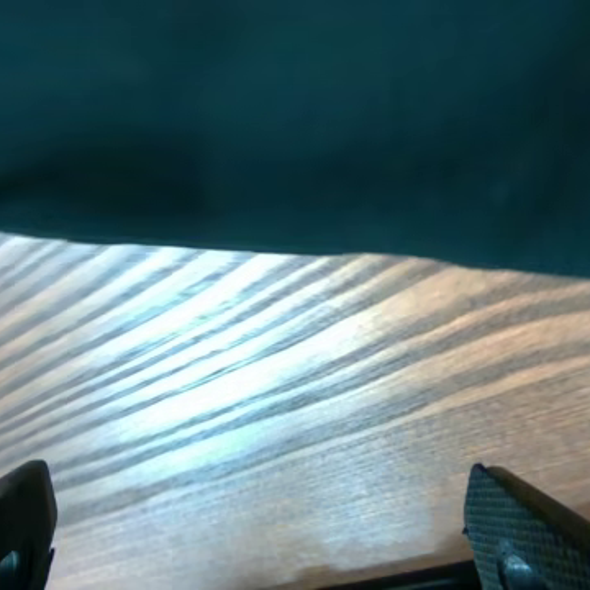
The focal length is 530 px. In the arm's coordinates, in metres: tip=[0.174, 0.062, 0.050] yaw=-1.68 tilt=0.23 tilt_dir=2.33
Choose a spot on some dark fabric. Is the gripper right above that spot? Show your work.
Dark fabric: pixel (548, 136)
Where the gripper would land: (306, 291)
Error right in the picture ~ 0.050 m
Error up in the picture ~ 0.046 m
Picture right, in the arm's axes = (cos(yaw), sin(yaw)) = (cos(-1.68), sin(-1.68)) = (-0.109, -0.994)
Picture up, in the arm's axes = (-sin(yaw), cos(yaw)) = (0.994, -0.109)
Move = error right * picture right + error up * picture up = 0.050 * (-0.109, -0.994) + 0.046 * (0.994, -0.109) = (0.040, -0.055) m
New position = tip + move = (0.174, 0.062) + (0.040, -0.055) = (0.214, 0.007) m
Length of the move = sqrt(0.040**2 + (-0.055)**2) = 0.068 m
Lined up (within 0.02 m)? 0.068 >= 0.02, so no
